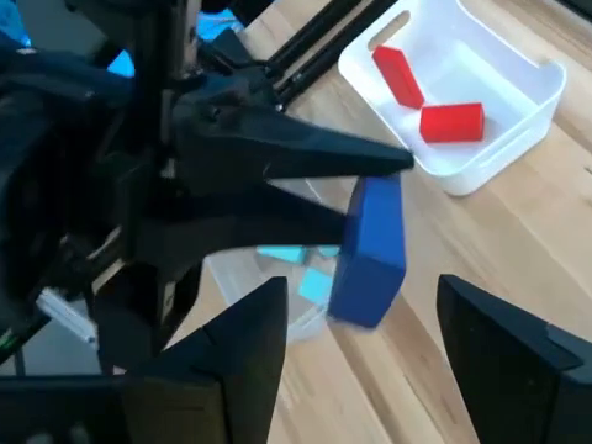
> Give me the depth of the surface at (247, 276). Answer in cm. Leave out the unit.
51.2
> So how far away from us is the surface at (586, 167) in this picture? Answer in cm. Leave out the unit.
35.0
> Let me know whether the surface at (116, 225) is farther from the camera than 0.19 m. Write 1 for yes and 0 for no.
0
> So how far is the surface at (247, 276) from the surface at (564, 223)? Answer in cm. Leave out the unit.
35.5
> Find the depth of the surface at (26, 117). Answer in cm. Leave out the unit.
12.8
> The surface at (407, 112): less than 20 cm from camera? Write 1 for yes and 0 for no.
0
